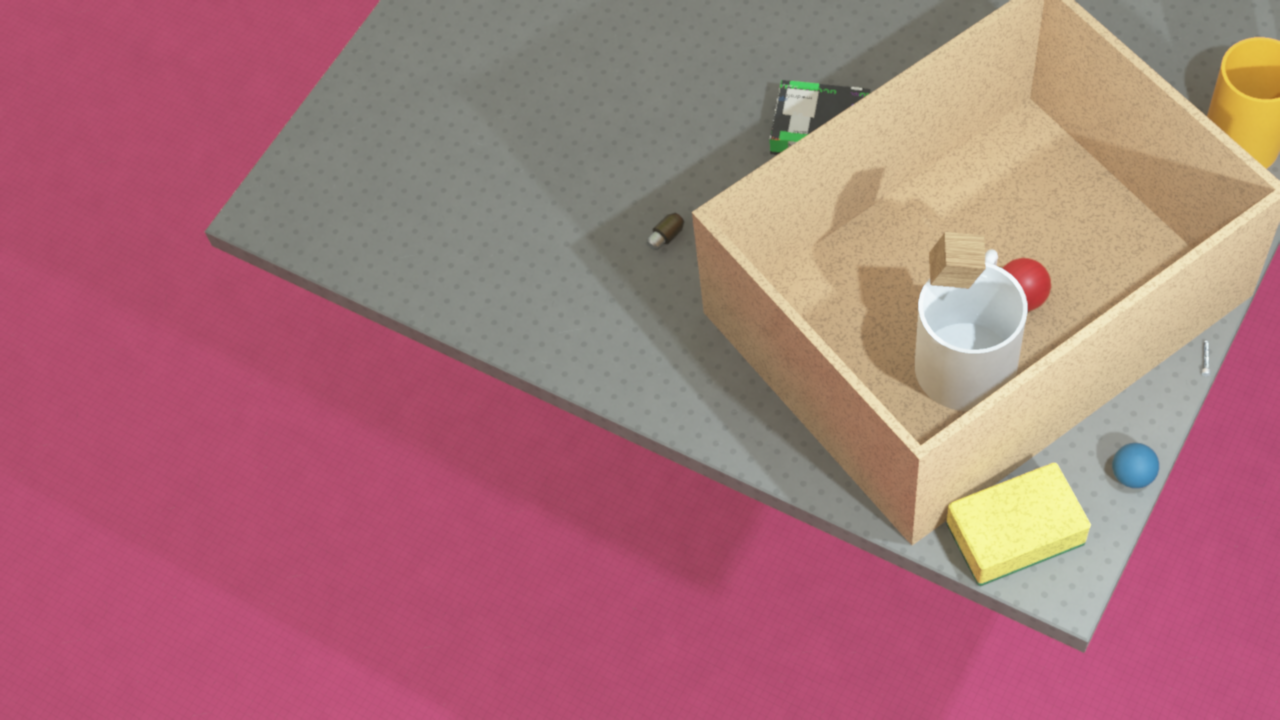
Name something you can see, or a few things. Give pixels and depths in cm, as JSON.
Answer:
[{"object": "block", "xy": [957, 260], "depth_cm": 163.7}, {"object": "mug", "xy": [970, 329], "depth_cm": 177.1}]

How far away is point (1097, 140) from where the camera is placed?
6.003ft

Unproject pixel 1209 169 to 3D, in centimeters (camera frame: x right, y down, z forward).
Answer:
(49.6, -16.6, 169.4)

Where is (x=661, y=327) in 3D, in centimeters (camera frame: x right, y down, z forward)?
(2.0, -3.0, 180.9)

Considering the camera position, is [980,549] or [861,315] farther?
[861,315]

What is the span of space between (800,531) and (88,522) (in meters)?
1.018

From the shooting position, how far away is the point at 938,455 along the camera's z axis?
1555 mm

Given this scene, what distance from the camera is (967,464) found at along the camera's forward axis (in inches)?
63.60

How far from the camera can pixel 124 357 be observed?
292.0 centimetres

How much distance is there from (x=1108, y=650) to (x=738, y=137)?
103.3 centimetres

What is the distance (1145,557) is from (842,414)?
1136 mm

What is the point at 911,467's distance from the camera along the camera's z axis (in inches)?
61.46

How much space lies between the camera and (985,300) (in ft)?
5.681

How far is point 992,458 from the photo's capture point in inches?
64.76

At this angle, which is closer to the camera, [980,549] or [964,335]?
[980,549]

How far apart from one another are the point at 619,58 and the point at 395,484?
999mm

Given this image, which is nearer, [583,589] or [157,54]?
[583,589]

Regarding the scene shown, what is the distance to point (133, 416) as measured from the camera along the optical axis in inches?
112.96
